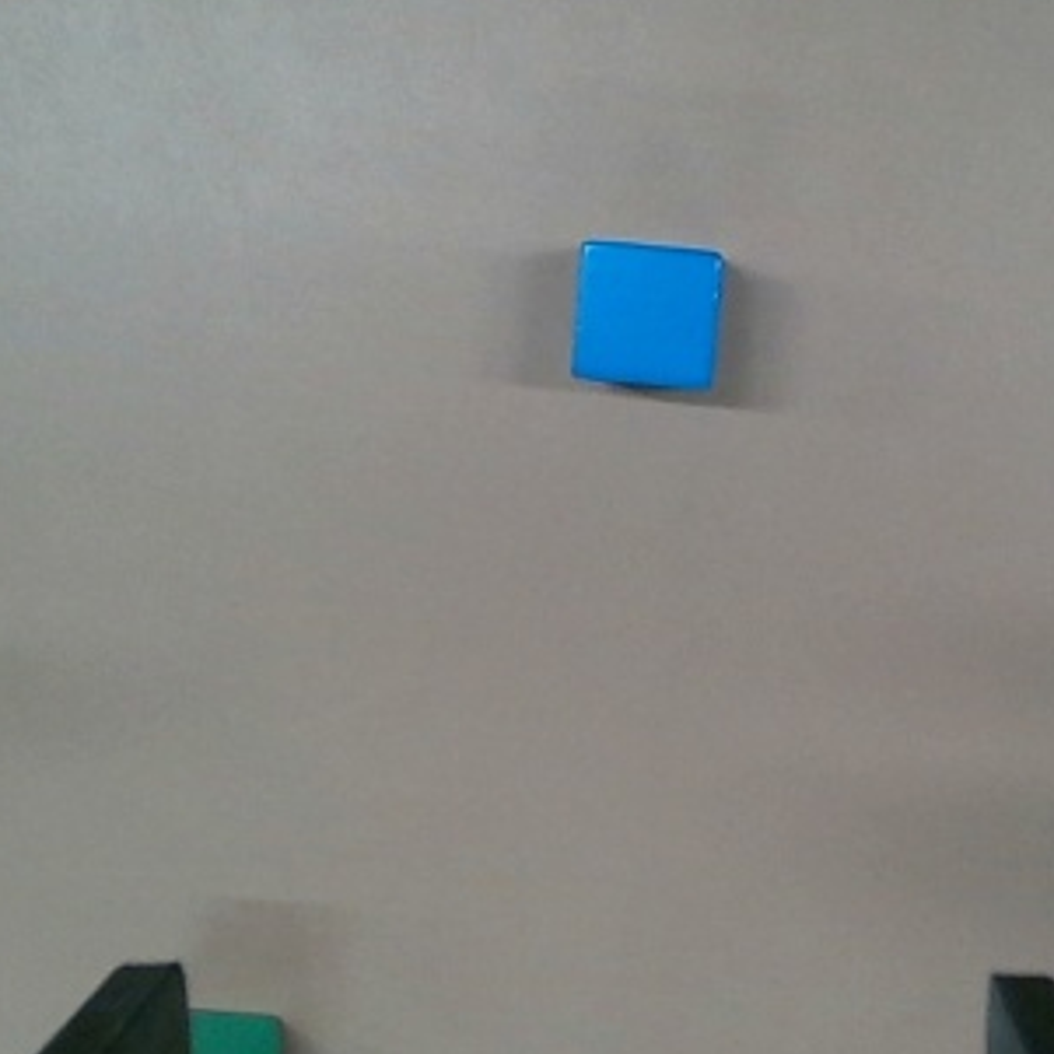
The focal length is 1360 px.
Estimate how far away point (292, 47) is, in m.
0.516
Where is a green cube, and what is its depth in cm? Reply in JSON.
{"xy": [236, 1048], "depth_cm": 55.6}
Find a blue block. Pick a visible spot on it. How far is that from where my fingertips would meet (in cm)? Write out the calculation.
Where the fingertips would meet: at (602, 1006), depth ≈ 16.4 cm
Blue block: at (649, 299), depth ≈ 48.2 cm
Forward = object depth − fingertip depth = 48.2 − 16.4 = 31.8 cm
Right of the fingertips ≈ -0.4 cm
Down from the fingertips ≈ -13.6 cm
Total distance = √(forward² + right² + down²) = √(31.8² + (-0.4)² + (-13.6)²) = 34.6 cm
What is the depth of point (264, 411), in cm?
54.0
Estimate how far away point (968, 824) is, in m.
0.559
